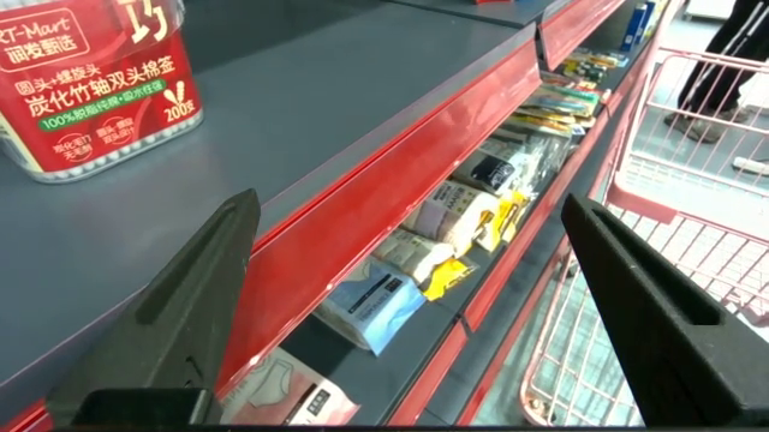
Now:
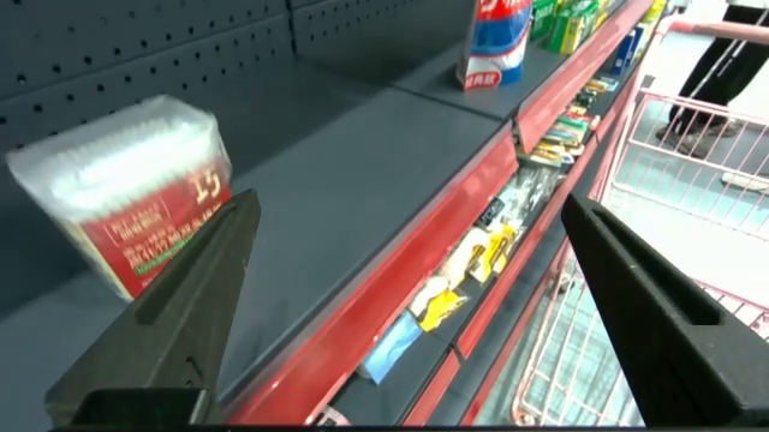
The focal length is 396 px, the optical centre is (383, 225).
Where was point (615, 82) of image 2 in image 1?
[625, 58]
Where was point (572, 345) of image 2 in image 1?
[582, 329]
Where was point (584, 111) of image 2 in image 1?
[594, 85]
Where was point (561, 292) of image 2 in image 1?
[570, 275]
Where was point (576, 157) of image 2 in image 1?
[587, 129]
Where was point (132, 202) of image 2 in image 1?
[23, 4]
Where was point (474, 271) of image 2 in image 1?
[481, 240]
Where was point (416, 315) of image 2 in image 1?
[419, 281]
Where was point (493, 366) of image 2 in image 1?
[499, 350]
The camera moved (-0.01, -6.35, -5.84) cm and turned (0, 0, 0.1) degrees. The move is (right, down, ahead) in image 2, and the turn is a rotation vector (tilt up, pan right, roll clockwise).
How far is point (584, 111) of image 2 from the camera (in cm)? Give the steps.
In image 1: (594, 85)
Lens distortion: small
With the camera's turn undone = (594, 85) rotated by (0, 0, -0.1) degrees = (594, 85)
Parallax in y = 85 - 111 = -26 px
Pixels from centre = 85 - 225 = -140 px
Depth = (focal length * move down - pixels from centre * move ahead) / parallax = (396 * (-6.35) - (-140) * (-5.84)) / (-26) = (-2514.6 - 817.6) / (-26) = -3332.2 / (-26) = 128.2 cm
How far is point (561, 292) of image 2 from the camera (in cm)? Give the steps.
In image 1: (570, 275)
Lens distortion: small
With the camera's turn undone = (570, 275) rotated by (0, 0, -0.1) degrees = (570, 275)
Parallax in y = 275 - 292 = -17 px
Pixels from centre = 275 - 225 = 50 px
Depth = (focal length * move down - pixels from centre * move ahead) / parallax = (396 * (-6.35) - 50 * (-5.84)) / (-17) = (-2514.6 - (-292)) / (-17) = -2222.6 / (-17) = 130.7 cm
